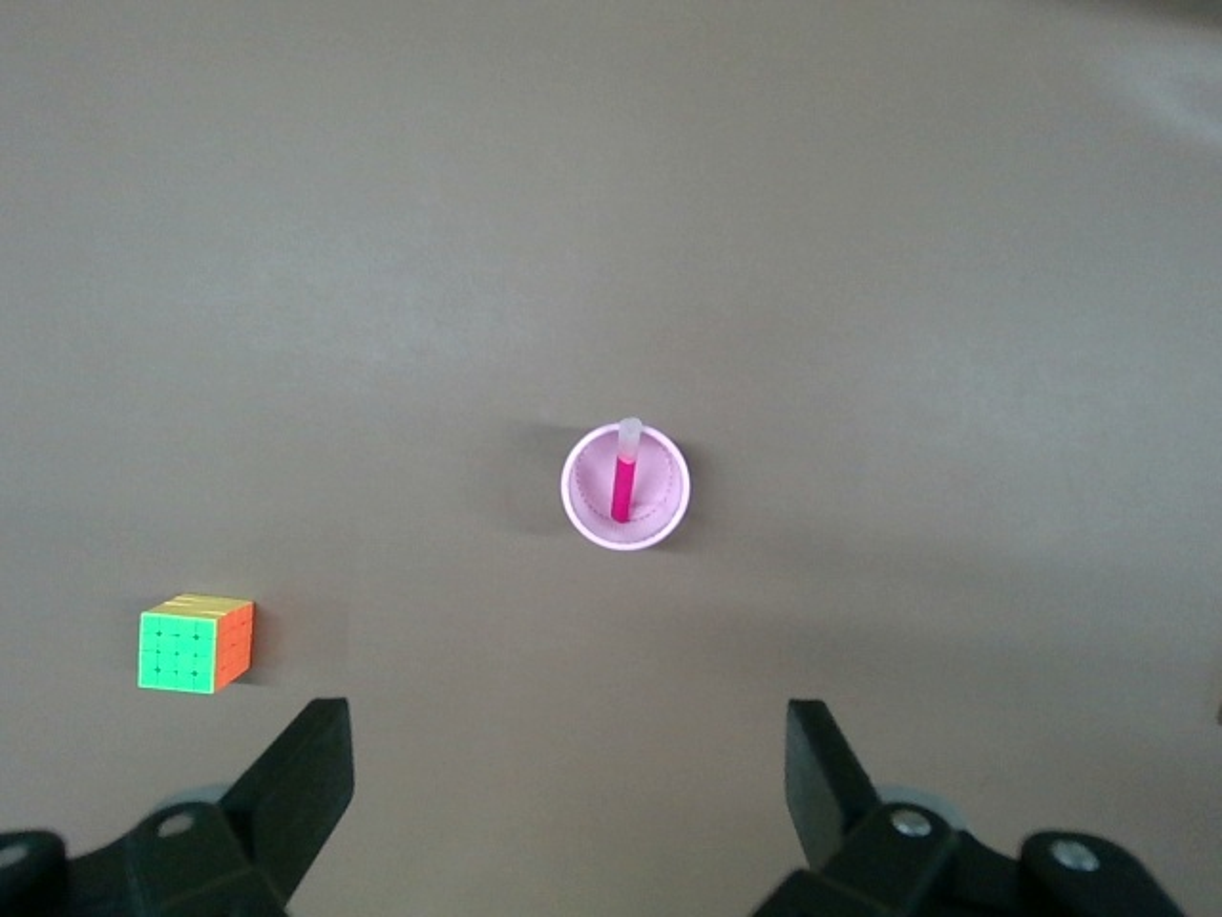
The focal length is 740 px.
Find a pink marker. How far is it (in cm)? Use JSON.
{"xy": [631, 428], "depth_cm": 51.2}
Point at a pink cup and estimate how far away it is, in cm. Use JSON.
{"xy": [663, 482], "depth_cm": 61.0}
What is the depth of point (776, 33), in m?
0.587
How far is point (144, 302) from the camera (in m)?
0.606
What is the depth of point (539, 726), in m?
0.634
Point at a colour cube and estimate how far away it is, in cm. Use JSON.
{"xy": [197, 635], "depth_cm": 56.7}
